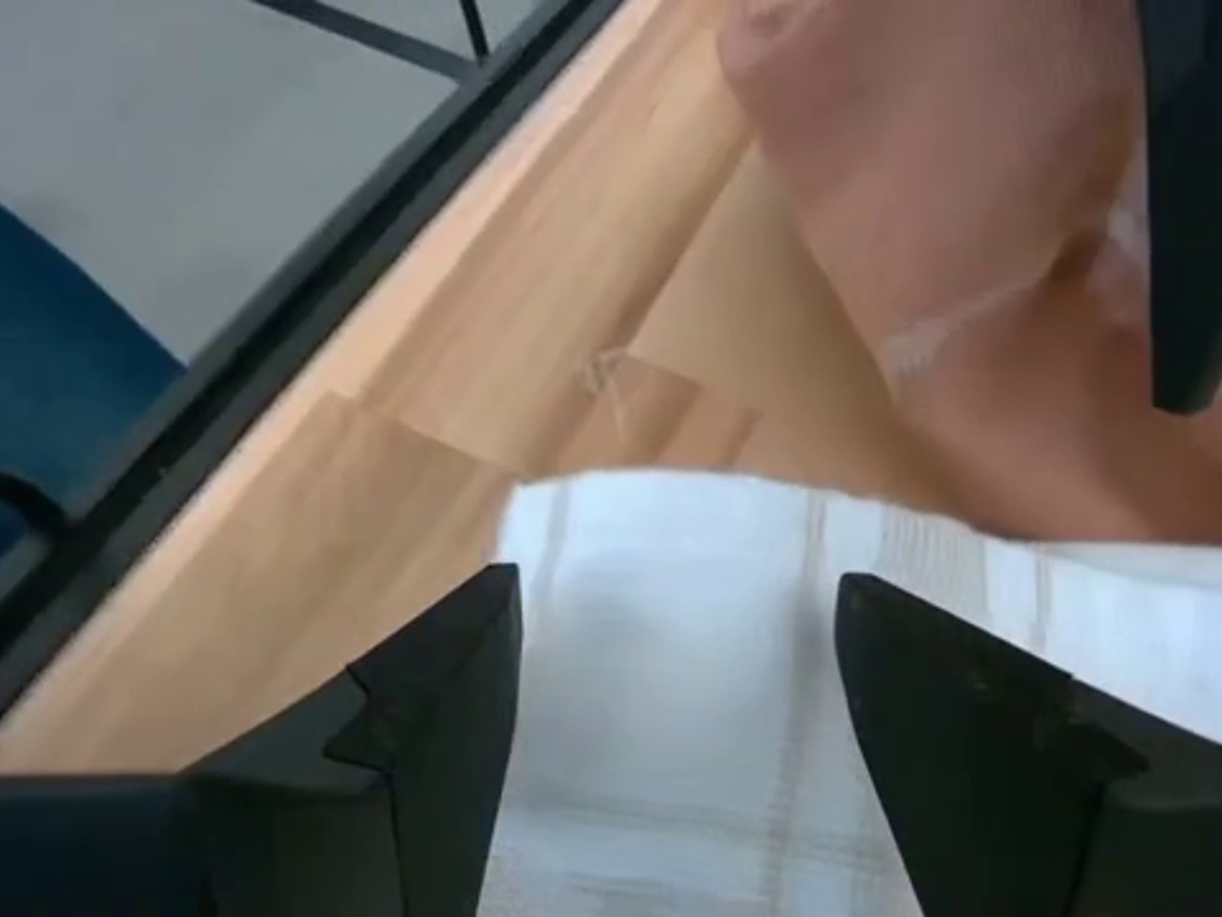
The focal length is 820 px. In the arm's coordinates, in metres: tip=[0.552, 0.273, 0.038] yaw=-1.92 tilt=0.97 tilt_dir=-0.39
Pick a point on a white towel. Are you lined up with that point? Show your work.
White towel: pixel (691, 806)
Spot straight below the gripper: (672, 641)
Gap right in the picture ≈ 0.002 m
Gap up in the picture ≈ -0.021 m
Picture right, in the arm's axes = (cos(yaw), sin(yaw)) = (cos(-1.92), sin(-1.92)) = (-0.342, -0.940)
Picture up, in the arm's axes = (-sin(yaw), cos(yaw)) = (0.940, -0.342)
Move = gap right × picture right + gap up × picture up = 0.002 × (-0.342, -0.940) + (-0.021) × (0.940, -0.342) = (-0.020, 0.005) m
Goal = tip + move = (0.552, 0.273) + (-0.020, 0.005) = (0.532, 0.278) m
Length of the move = √((-0.020)² + 0.005²) = 0.021 m
Lined up (within 0.02 m)? 0.021 ≥ 0.02, so no
